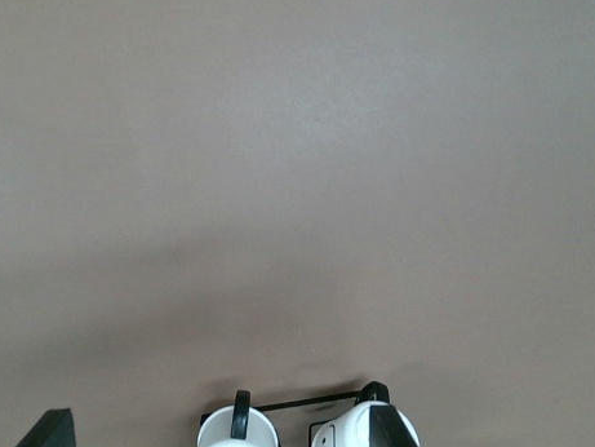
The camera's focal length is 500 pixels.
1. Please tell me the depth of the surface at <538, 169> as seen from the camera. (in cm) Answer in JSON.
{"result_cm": 62.9}
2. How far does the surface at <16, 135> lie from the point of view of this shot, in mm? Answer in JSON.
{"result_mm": 572}
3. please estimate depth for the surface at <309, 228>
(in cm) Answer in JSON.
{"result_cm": 61.4}
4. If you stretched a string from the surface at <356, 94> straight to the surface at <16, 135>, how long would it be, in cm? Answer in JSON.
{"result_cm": 41.0}
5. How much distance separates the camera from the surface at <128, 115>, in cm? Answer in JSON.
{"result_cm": 58.1}
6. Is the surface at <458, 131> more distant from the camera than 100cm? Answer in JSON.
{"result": false}
